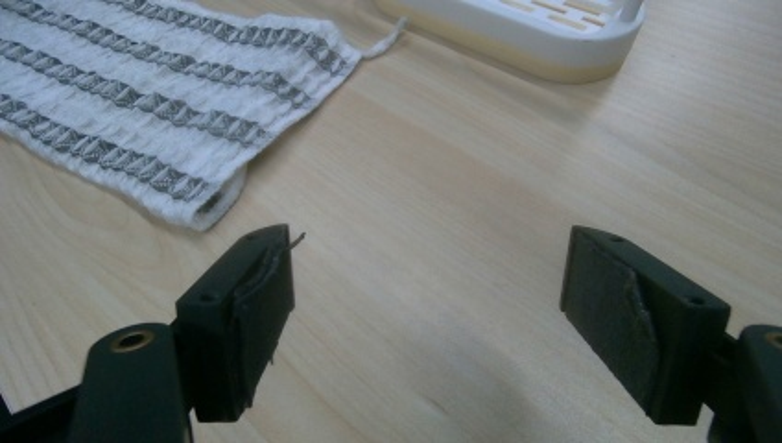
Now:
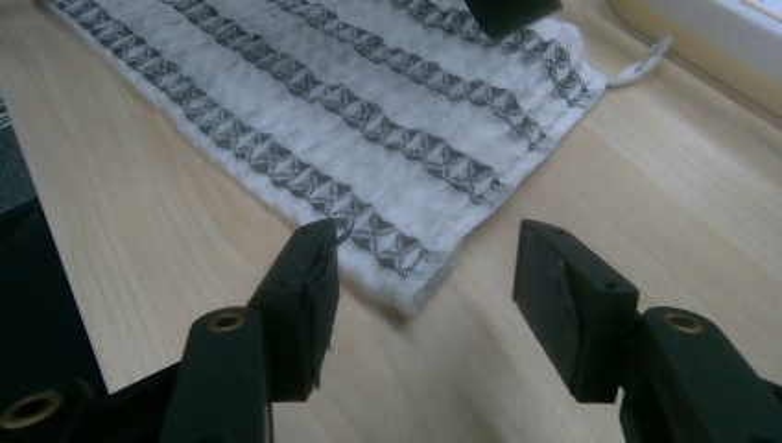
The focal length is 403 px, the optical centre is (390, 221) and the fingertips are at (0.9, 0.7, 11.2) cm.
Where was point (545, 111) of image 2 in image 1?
[310, 82]
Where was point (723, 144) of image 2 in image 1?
[450, 82]
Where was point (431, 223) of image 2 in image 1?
[213, 166]
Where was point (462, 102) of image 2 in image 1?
[243, 87]
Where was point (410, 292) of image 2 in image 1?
[192, 209]
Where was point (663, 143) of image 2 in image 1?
[406, 89]
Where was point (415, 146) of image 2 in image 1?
[205, 121]
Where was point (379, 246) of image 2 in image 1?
[175, 189]
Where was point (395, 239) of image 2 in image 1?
[187, 182]
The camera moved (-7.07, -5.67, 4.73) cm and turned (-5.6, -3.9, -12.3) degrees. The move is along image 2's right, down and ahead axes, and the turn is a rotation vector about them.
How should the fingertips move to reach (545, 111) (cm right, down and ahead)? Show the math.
Same point in image 1: (310, 82)
Lens distortion: small
With the camera's turn undone = (310, 82) rotated by (5.6, 3.9, 12.3) degrees = (372, 26)
Disparity in x = 372 − 545 = -173 px
Pixels from centre = 372 − 390 = -18 px
Depth = (focal length × move right − pixels from centre × move ahead) ÷ disparity = (403 × (-7.07) − (-18) × 4.73) ÷ (-173) = (-2849.21 − (-85.14)) ÷ (-173) = -2764.07 ÷ (-173) = 16.0 cm
Right of the camera = (x − centre x) × depth ÷ focal length = (545 − 390) × 16.0 ÷ 403 = 6.2 cm
Down from the camera = (y − centre y) × depth ÷ focal length = (111 − 221) × 16.0 ÷ 403 = -4.4 cm
Offset = (right, down, depth) − fingertips = (6.2, -4.4, 16.0) − (0.9, 0.7, 11.2) = (5.3, -5.1, 4.8) cm
Between the fingers? no
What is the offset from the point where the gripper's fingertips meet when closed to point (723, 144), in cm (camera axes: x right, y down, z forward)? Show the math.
Same point in image 1: (450, 82)
Lens distortion: small
With the camera's turn undone = (450, 82) rotated by (5.6, 3.9, 12.3) degrees = (515, 54)
Disparity in x = 515 − 723 = -208 px
Pixels from centre = 515 − 390 = 125 px
Depth = (focal length × move right − pixels from centre × move ahead) ÷ disparity = (403 × (-7.07) − 125 × 4.73) ÷ (-208) = (-2849.21 − 591.25) ÷ (-208) = -3440.46 ÷ (-208) = 16.5 cm
Right of the camera ≈ 13.8 cm
Down from the camera ≈ -3.2 cm
Offset = (right, down, depth) − fingertips = (13.8, -3.2, 16.5) − (0.9, 0.7, 11.2) = (12.9, -3.9, 5.3) cm
Between the fingers? no
